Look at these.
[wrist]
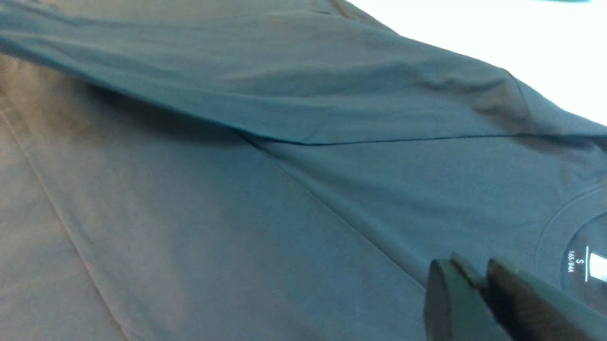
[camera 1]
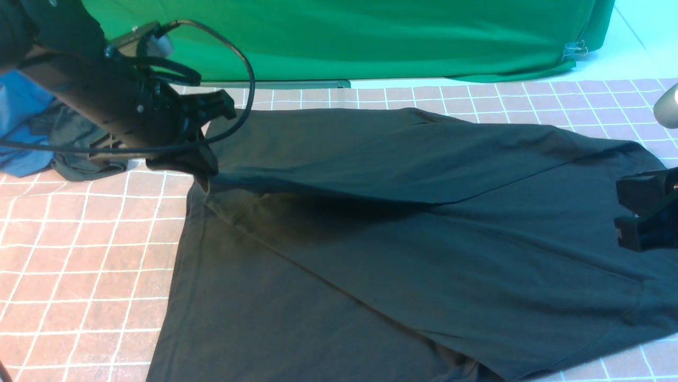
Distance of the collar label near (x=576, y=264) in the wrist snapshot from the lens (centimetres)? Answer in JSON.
{"value_cm": 36.2}
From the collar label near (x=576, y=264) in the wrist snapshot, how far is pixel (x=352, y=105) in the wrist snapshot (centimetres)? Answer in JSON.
{"value_cm": 24.3}
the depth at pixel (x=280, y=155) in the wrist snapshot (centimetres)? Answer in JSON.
{"value_cm": 39.5}
